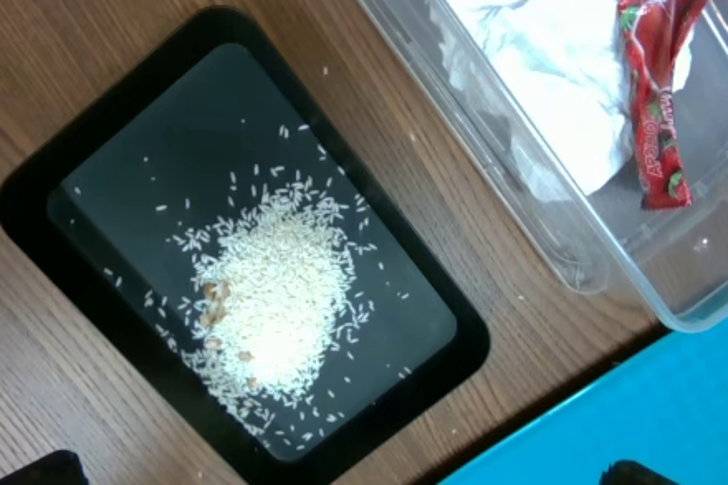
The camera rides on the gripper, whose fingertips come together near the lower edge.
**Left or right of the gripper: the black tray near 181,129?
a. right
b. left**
b

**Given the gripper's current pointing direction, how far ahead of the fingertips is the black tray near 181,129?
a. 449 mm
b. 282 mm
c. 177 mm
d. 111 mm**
b

